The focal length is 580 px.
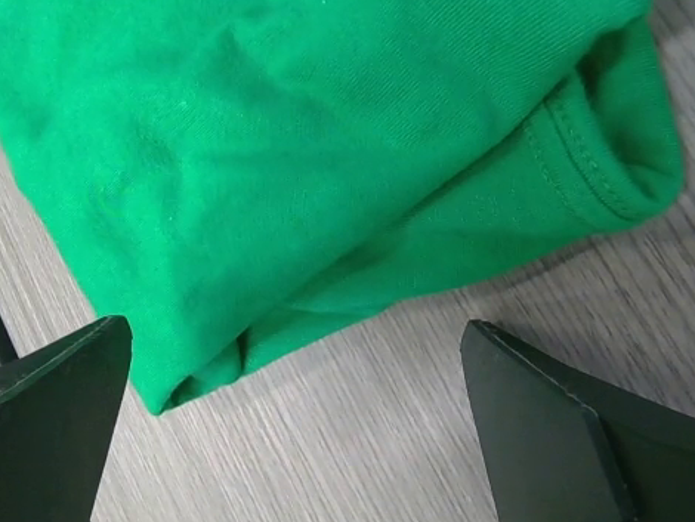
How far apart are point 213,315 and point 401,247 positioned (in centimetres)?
5.5

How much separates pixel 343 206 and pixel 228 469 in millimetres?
130

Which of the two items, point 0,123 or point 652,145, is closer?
point 652,145

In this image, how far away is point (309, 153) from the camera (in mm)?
139

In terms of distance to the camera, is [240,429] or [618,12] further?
[240,429]

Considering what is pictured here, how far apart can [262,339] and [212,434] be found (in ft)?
0.196

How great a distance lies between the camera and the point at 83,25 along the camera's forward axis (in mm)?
173

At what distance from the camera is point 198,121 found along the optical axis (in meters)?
0.152

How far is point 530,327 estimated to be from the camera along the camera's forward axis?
0.489 ft

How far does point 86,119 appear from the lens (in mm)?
172

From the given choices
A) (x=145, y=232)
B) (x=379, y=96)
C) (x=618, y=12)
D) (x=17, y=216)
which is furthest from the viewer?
(x=17, y=216)

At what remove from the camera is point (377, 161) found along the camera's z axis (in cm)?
13.1

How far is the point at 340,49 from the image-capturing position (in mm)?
128

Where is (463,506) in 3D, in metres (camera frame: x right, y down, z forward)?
(0.033, 0.070, 0.167)

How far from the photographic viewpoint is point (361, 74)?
127 millimetres

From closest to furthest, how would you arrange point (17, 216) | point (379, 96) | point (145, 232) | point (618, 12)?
1. point (618, 12)
2. point (379, 96)
3. point (145, 232)
4. point (17, 216)

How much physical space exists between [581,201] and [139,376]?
0.456 feet

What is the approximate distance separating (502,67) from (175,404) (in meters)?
0.155

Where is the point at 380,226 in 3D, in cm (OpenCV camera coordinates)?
(0.7, -0.8, 13.5)

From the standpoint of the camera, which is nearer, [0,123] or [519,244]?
[519,244]

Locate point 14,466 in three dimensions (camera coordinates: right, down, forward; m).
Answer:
(-0.053, 0.033, 0.088)

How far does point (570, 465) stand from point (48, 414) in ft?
0.291

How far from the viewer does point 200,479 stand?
0.736 ft
